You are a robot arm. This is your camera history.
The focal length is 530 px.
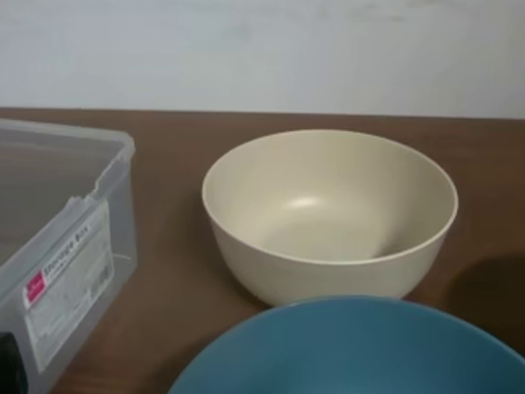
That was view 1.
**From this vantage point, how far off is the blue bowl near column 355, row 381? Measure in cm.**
26.8 cm.

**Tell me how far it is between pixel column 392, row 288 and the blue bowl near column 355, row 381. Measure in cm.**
6.6 cm.

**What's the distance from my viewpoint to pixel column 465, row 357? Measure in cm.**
24.5 cm.

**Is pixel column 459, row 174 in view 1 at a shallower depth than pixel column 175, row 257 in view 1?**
No.

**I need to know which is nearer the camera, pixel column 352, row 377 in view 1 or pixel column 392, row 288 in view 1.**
Pixel column 352, row 377 in view 1.

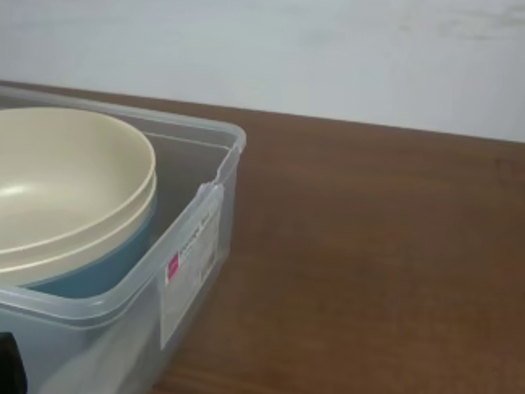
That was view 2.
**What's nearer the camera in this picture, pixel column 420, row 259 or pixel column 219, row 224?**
Pixel column 219, row 224.

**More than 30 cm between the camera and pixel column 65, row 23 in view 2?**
Yes.

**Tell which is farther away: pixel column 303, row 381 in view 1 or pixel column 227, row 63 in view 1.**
Pixel column 227, row 63 in view 1.

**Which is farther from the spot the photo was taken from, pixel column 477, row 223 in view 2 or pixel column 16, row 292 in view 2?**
Pixel column 477, row 223 in view 2.

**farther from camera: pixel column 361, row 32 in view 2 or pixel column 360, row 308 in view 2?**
Pixel column 361, row 32 in view 2.

